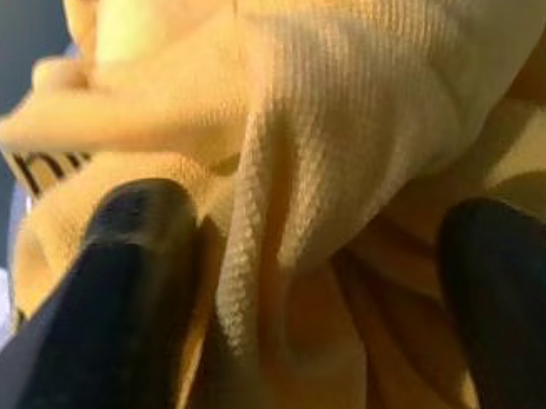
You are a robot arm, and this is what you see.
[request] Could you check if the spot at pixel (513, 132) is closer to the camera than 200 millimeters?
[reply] yes
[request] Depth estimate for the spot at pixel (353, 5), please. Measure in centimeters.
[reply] Looks like 8.8 centimeters.
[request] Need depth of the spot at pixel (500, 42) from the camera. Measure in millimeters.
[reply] About 107 millimeters.
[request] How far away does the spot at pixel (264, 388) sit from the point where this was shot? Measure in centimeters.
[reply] 8.5 centimeters or so.
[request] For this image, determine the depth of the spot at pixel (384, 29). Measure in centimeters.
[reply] I'd say 8.7 centimeters.
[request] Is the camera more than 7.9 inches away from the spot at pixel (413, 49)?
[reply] no
